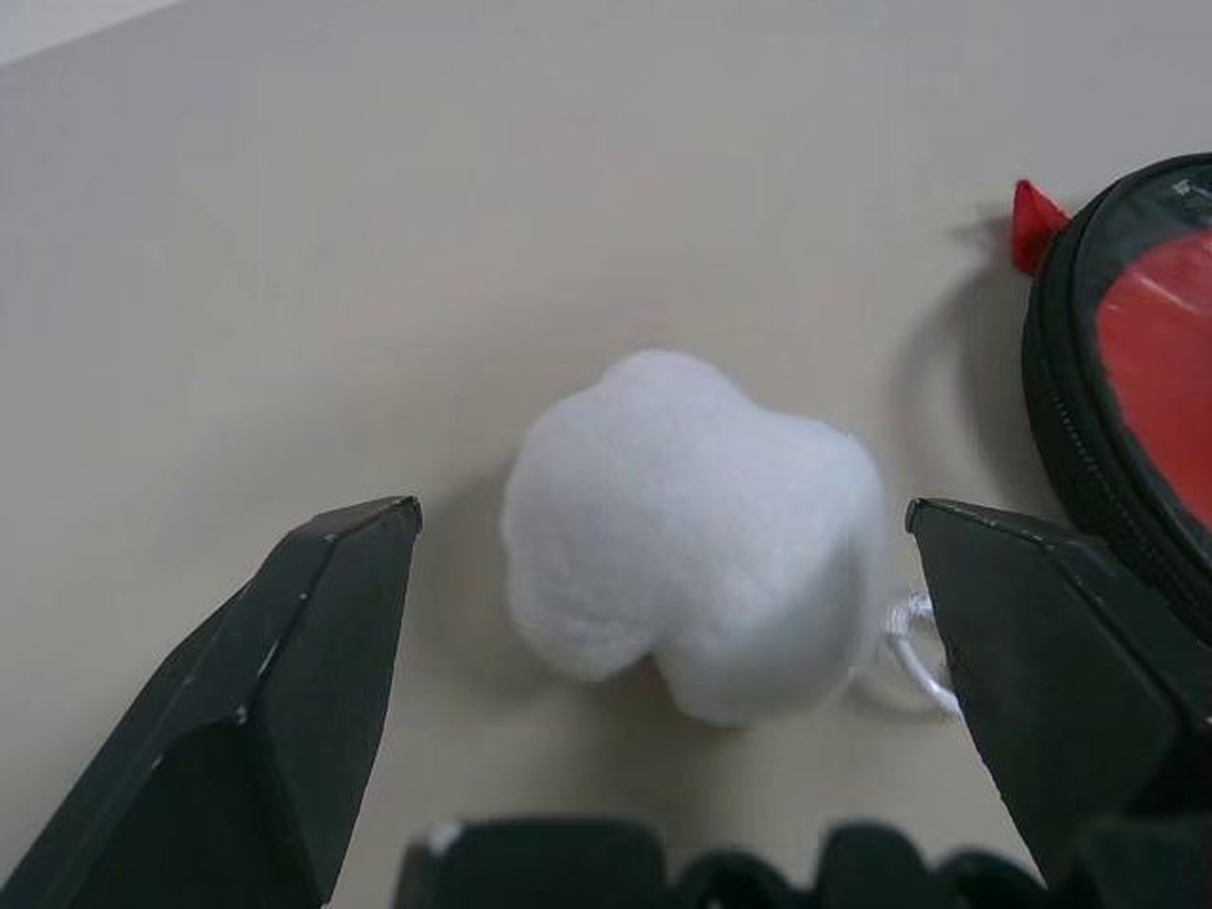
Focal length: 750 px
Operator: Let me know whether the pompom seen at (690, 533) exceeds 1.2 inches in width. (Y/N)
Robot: Y.
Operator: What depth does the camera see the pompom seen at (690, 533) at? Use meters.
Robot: 0.102
